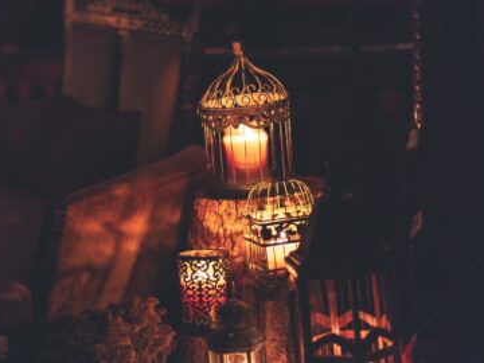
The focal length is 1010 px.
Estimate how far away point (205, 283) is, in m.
2.740
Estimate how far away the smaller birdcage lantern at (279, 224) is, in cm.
268.6
